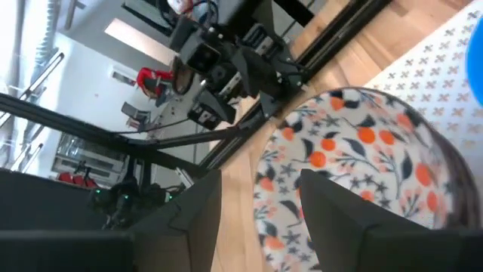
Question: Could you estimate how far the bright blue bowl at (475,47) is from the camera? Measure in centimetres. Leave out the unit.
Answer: 14.3

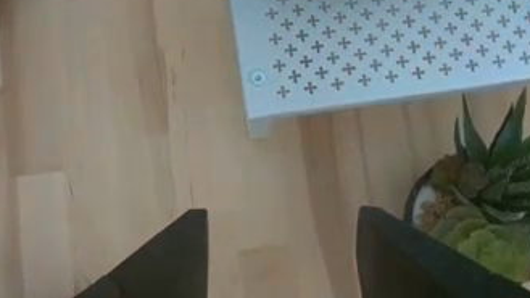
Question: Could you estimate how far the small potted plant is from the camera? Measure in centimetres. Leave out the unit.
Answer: 34.3

